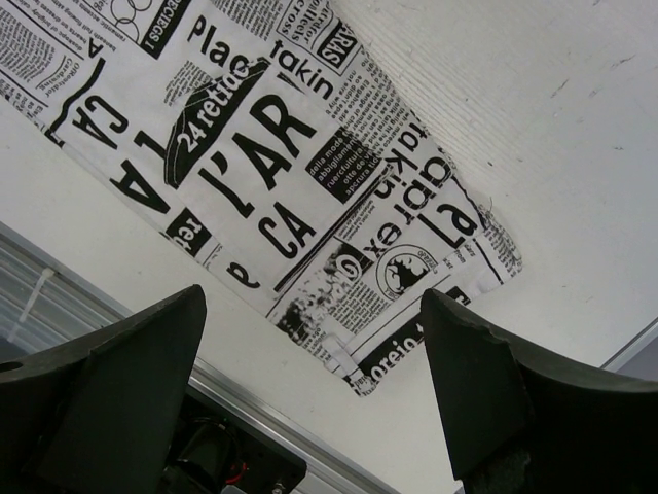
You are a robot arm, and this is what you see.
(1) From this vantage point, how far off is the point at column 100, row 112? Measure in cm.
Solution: 32.3 centimeters
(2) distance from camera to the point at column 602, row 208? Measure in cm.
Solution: 30.6 centimeters
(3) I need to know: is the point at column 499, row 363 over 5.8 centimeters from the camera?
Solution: yes
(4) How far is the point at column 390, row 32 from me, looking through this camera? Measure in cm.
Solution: 28.8 centimeters
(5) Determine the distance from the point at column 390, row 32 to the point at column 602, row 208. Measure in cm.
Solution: 20.9 centimeters
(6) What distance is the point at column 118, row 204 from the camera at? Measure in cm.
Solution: 35.0 centimeters
